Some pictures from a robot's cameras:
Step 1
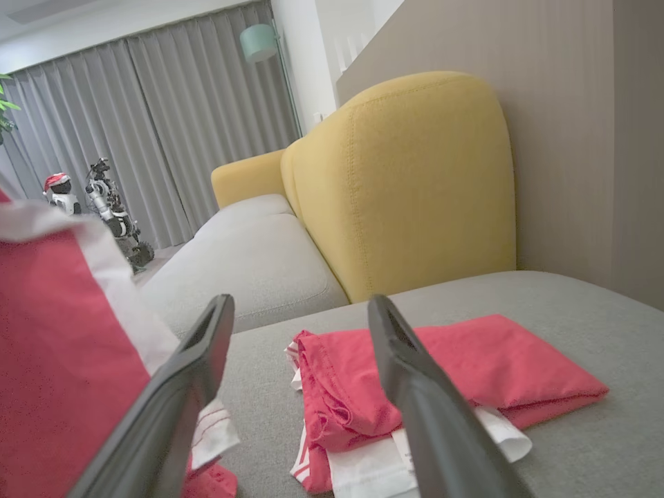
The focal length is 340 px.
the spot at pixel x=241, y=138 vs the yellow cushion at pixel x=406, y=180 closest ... The yellow cushion at pixel x=406, y=180
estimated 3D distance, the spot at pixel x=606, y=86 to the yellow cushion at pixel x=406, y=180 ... 0.27 metres
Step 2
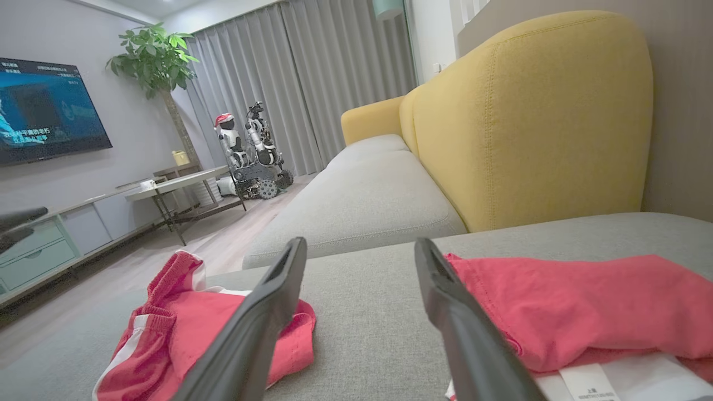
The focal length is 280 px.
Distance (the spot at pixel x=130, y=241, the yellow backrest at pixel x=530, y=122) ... 3.24 metres
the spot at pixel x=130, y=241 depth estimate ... 2.56 metres
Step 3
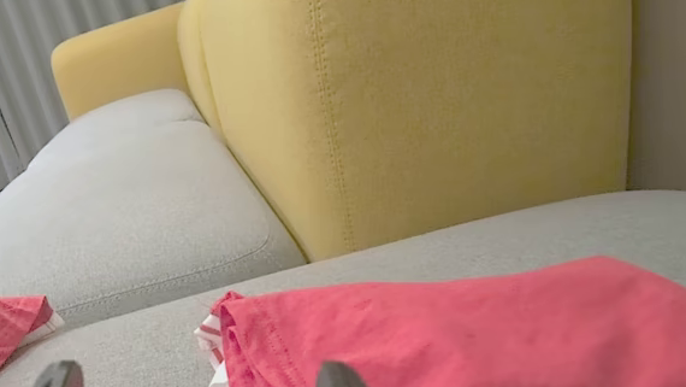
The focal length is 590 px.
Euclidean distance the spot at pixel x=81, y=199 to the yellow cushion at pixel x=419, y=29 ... 0.57 metres
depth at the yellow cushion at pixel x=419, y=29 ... 0.58 metres
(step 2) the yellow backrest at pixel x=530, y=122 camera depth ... 0.47 metres
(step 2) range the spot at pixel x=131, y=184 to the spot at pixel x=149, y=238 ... 0.52 metres
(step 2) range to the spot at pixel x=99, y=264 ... 2.14 metres
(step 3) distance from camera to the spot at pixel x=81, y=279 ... 0.62 metres
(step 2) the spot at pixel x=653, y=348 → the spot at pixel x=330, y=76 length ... 3.83 metres
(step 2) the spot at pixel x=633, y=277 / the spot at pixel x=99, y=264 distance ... 3.01 metres
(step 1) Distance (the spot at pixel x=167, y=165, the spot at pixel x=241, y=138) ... 0.82 metres
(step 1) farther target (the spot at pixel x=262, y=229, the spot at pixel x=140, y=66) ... The spot at pixel x=140, y=66
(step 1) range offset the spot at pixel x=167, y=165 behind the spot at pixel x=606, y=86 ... 3.05 metres
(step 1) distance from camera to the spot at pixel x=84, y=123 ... 3.27 metres
